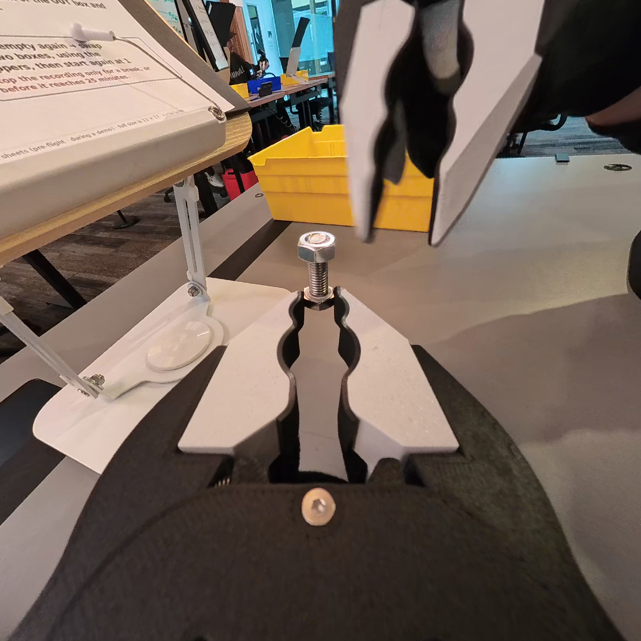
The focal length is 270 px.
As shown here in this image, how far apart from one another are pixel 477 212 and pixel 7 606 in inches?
23.10

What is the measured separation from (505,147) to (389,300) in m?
2.79

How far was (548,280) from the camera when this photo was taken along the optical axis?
0.929ft

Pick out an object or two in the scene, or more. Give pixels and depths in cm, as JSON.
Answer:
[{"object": "grey tabletop", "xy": [503, 277], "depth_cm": 29.6}, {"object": "silver threaded steel bolt", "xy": [318, 281], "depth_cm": 12.8}, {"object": "silver hexagonal steel nut", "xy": [316, 250], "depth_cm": 11.4}, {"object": "printed sheet", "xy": [86, 86], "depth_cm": 16.3}, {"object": "yellow plastic parts bin", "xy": [305, 180], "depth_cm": 39.7}]

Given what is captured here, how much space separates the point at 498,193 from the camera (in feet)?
1.46

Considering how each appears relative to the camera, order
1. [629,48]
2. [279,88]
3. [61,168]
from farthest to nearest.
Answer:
[279,88] → [629,48] → [61,168]

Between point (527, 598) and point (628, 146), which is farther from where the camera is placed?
point (628, 146)

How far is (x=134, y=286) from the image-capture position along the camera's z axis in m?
0.38

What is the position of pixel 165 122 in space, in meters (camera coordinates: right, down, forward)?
(-0.095, -0.121, 0.164)

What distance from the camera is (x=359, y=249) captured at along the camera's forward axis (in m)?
0.38

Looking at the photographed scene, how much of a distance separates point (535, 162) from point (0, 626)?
2.765 feet

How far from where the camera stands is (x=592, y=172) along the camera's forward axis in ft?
1.51

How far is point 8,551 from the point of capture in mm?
169

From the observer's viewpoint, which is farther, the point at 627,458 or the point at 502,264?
the point at 502,264

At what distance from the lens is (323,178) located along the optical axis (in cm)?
38.3

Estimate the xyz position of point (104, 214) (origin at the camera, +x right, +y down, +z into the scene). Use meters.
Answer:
(-0.123, -0.060, 0.153)

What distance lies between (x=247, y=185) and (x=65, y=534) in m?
2.64

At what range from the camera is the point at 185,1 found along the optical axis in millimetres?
939
